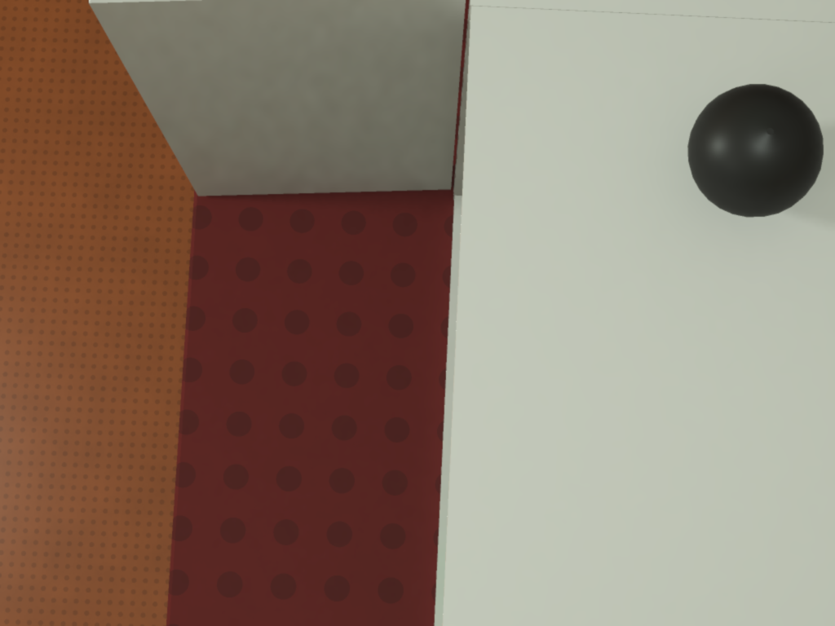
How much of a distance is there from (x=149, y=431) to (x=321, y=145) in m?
0.887

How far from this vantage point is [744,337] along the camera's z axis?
50.1 cm

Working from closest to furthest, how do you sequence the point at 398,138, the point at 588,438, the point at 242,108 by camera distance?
the point at 588,438
the point at 242,108
the point at 398,138

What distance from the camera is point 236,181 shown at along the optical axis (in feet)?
2.476

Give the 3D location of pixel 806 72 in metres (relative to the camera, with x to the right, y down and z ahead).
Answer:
(0.132, -0.082, 0.517)

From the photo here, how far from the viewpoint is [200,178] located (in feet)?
2.451

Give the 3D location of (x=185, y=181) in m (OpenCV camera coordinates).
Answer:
(-0.241, -0.137, 1.579)

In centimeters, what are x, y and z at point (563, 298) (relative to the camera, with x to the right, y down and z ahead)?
(4.8, -0.5, 50.3)

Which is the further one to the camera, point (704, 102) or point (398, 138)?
point (398, 138)

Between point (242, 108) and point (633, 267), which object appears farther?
point (242, 108)

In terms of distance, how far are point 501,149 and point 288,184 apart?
0.268 metres

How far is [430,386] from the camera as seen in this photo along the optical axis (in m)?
0.766

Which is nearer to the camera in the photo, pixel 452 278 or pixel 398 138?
pixel 398 138

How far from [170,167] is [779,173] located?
3.856ft

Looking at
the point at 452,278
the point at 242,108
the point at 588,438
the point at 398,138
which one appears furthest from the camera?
the point at 452,278

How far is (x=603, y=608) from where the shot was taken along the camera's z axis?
0.485 m

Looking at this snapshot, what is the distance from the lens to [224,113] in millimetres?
648

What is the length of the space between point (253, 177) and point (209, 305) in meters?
0.072

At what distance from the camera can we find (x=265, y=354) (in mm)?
769

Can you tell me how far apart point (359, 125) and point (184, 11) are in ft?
0.487

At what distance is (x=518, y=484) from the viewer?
1.615ft

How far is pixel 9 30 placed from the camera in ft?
5.277

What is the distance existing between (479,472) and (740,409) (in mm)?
88
